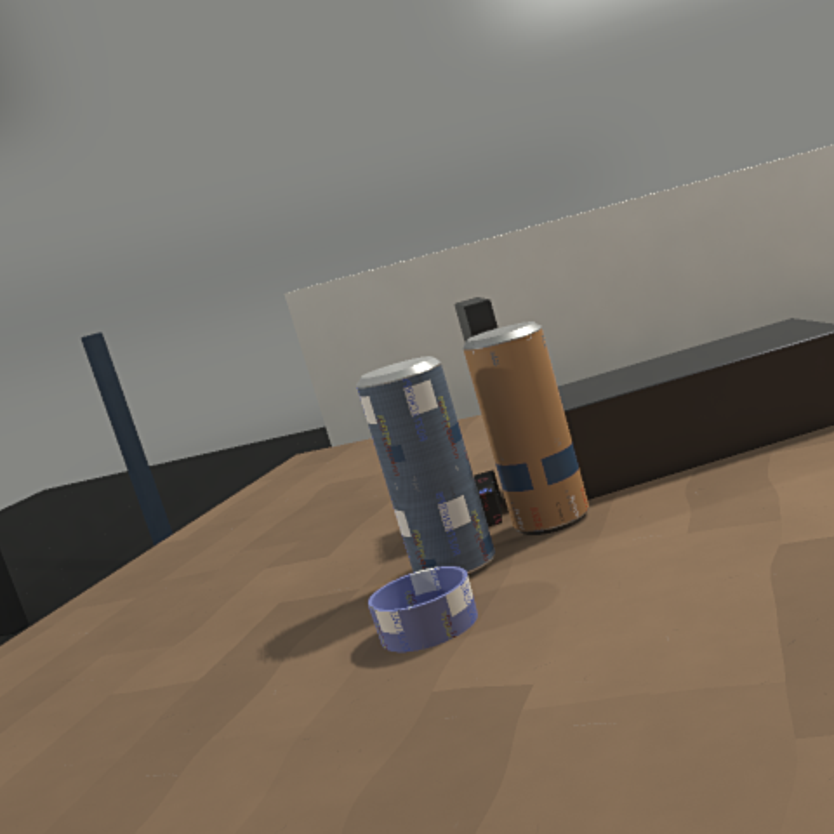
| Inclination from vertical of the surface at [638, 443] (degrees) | 0 |
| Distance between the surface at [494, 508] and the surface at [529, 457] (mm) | 76 |
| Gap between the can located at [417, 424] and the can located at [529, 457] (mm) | 27 |
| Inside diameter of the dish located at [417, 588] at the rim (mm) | 52 |
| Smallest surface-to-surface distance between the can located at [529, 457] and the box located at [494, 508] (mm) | 17 |
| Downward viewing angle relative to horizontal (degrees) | 9 |
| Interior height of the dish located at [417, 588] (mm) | 21 |
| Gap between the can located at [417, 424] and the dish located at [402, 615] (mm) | 32 |
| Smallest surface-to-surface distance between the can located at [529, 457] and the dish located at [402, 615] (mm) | 98 |
